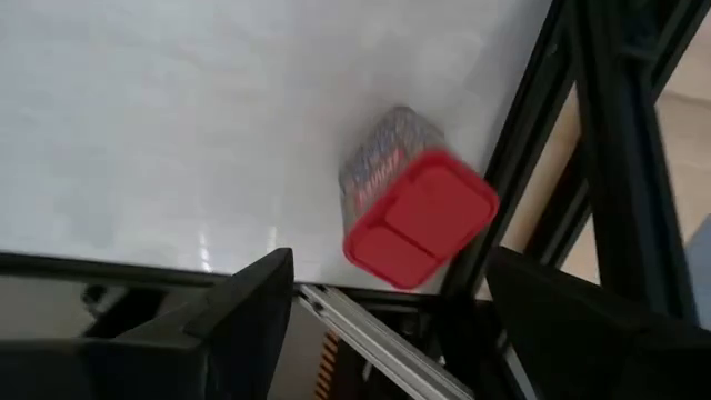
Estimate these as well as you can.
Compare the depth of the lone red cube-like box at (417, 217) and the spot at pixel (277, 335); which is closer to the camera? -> spot at pixel (277, 335)
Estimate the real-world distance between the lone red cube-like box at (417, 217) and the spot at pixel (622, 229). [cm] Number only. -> 7.8
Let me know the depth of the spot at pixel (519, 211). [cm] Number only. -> 25.7
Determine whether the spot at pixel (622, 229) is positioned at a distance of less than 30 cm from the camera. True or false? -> true
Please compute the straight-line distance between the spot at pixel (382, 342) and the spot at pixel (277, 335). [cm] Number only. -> 16.4
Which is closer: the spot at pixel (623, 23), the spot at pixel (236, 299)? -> spot at pixel (236, 299)
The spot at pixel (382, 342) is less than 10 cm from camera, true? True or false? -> false
